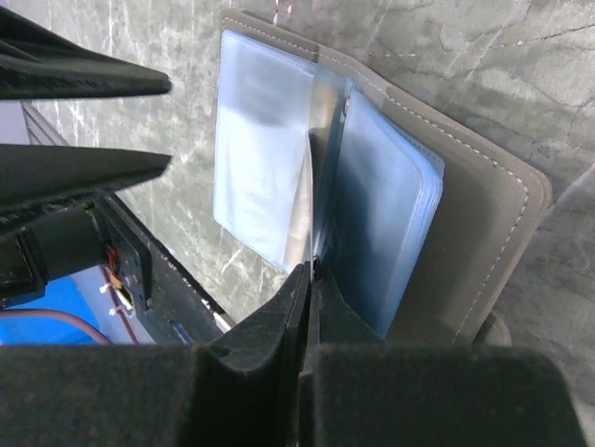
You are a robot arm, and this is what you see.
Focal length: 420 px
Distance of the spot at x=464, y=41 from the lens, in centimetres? around 11.2 cm
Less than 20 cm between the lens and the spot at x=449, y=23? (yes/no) yes
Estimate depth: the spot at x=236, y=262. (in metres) around 0.257 m
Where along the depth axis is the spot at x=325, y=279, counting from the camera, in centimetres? around 12.5 cm
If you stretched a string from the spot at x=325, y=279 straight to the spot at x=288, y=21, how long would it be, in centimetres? around 10.4 cm
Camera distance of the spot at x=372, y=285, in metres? around 0.133 m
